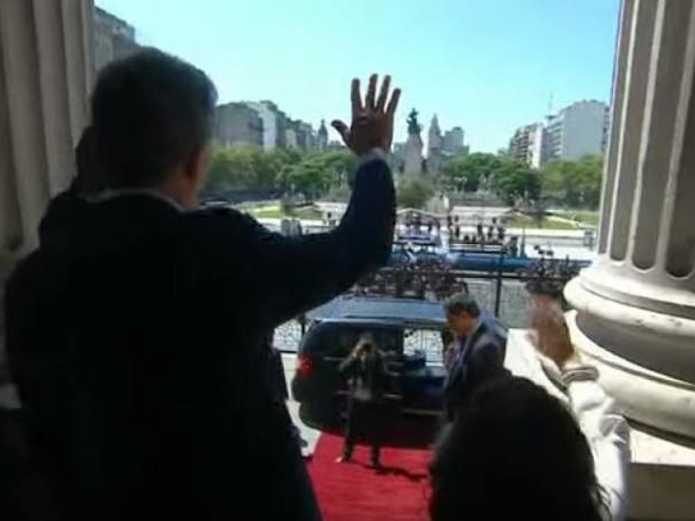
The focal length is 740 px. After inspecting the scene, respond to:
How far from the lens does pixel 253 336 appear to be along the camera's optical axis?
1.07 m

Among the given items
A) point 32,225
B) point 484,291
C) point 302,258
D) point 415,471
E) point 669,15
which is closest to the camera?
point 302,258

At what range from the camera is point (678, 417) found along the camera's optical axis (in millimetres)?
1811

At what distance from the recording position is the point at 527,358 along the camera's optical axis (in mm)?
2362

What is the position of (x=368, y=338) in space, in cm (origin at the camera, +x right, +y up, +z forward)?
(22, -82, 770)

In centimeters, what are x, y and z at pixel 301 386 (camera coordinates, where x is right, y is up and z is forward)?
(-48, -132, 774)

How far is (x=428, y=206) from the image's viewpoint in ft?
47.8

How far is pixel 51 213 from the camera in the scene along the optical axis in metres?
1.12

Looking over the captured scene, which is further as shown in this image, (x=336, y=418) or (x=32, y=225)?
(x=336, y=418)

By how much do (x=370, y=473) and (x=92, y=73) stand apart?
3.97 m

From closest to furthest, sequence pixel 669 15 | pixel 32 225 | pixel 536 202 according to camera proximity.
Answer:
1. pixel 669 15
2. pixel 32 225
3. pixel 536 202

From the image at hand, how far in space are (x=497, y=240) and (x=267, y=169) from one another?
11957 millimetres

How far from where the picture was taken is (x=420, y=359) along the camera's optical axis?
7907 millimetres

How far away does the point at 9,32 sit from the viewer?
2.12 meters

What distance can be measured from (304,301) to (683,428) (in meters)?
1.18

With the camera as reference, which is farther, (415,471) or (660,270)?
(415,471)

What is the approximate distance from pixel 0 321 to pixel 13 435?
0.44 metres

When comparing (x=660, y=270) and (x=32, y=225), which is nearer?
(x=660, y=270)

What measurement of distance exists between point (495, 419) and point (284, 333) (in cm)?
1190

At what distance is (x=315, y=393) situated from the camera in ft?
25.2

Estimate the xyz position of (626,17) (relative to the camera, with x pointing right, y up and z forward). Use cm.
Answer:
(76, 66, 203)

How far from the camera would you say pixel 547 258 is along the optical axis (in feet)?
56.1

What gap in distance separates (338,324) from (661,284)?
6283 mm
